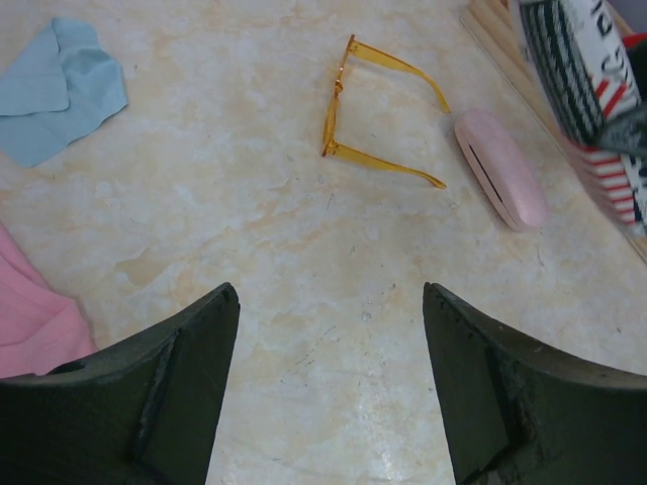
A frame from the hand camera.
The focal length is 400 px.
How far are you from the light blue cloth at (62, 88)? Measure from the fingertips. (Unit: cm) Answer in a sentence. Distance is 35.7 centimeters.
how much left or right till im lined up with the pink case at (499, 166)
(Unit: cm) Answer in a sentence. That's 18.7 centimeters right.
